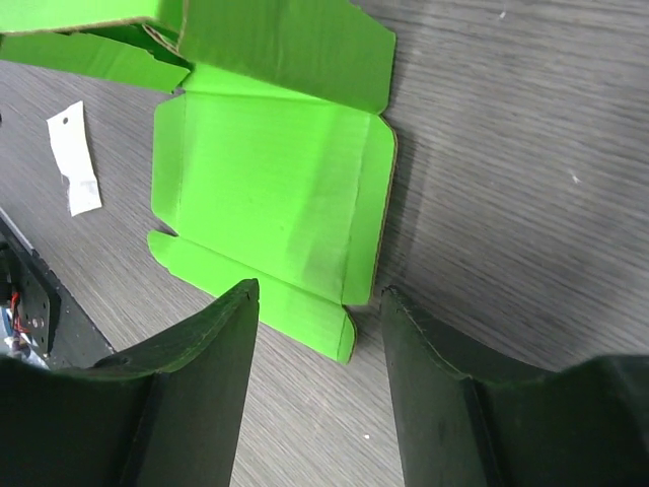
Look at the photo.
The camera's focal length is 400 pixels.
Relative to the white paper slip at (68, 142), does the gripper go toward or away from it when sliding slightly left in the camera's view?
Toward.

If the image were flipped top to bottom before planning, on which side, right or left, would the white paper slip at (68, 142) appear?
Left.

